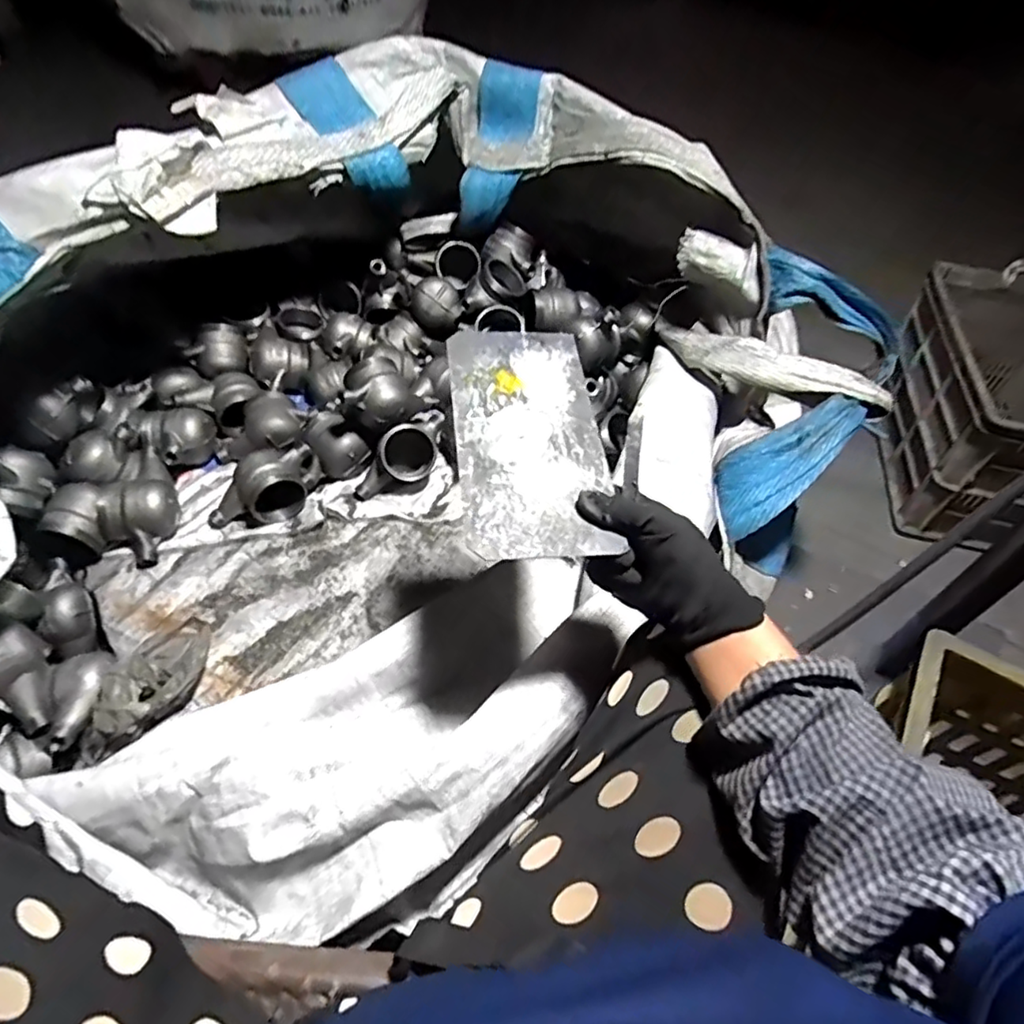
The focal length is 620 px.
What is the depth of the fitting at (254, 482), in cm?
88.9
